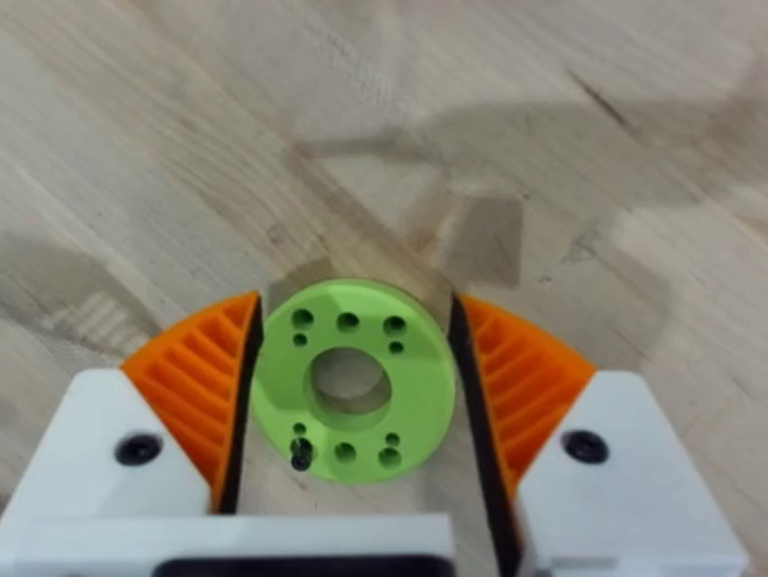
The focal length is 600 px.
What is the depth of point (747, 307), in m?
0.24
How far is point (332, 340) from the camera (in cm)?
25.0
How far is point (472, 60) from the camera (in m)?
0.24
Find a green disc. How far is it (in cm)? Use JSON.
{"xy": [358, 445], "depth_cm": 25.8}
